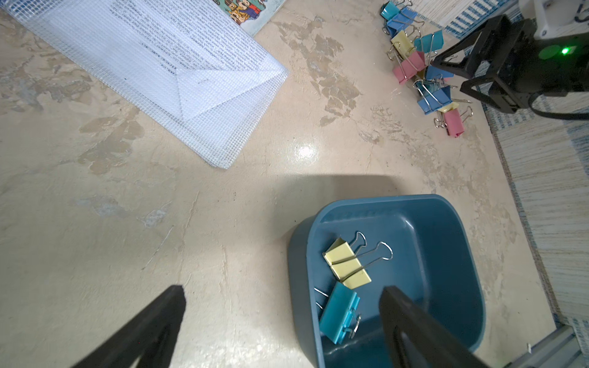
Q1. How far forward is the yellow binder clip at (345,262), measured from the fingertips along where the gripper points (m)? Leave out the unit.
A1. 0.112

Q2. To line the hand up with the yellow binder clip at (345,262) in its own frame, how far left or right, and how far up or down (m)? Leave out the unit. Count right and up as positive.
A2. 0.069, -0.103

